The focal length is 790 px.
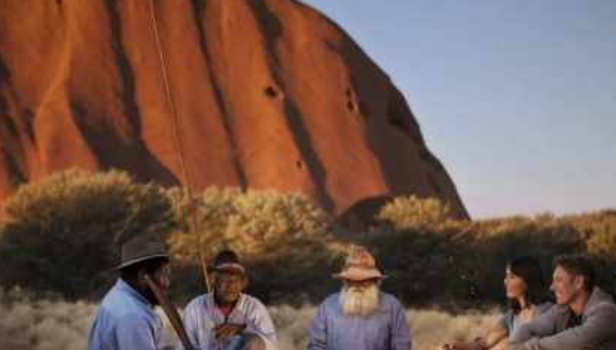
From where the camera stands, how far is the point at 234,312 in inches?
273

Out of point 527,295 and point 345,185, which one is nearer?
point 527,295

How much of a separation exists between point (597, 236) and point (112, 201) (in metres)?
15.3

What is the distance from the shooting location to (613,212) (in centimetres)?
3298

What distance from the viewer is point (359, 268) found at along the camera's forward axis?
6.87 m

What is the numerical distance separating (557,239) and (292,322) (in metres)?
13.6

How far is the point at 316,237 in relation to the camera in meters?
26.3

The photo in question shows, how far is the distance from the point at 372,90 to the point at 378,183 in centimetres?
925

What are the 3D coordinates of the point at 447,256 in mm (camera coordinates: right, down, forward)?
(4737, 2794, 26935)

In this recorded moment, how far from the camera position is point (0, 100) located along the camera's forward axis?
132 feet

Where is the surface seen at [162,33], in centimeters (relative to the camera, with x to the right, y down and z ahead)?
(-835, -813, 4510)

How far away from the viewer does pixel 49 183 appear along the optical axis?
88.4 ft

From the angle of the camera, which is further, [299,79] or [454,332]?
[299,79]

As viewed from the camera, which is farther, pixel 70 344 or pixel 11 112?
pixel 11 112

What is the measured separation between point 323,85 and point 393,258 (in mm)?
23605

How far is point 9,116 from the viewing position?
39.7m

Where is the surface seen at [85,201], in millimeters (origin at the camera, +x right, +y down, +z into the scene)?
(-7220, 867, 25183)

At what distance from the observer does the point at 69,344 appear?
1214 centimetres

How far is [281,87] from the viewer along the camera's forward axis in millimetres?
47385

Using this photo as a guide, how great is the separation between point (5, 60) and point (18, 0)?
3.99 m

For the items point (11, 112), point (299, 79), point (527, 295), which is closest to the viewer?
point (527, 295)

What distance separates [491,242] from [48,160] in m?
22.1

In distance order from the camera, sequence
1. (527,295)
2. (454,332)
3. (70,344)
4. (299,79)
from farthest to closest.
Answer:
(299,79)
(454,332)
(70,344)
(527,295)
